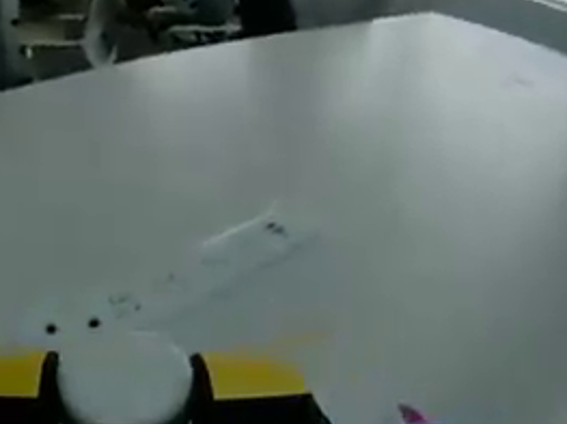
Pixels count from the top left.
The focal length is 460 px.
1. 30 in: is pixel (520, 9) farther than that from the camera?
yep
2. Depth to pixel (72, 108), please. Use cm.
61.0
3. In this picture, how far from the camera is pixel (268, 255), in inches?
15.6
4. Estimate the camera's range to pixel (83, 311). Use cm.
32.7
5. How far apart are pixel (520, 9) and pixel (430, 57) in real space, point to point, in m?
1.379
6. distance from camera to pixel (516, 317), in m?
0.342
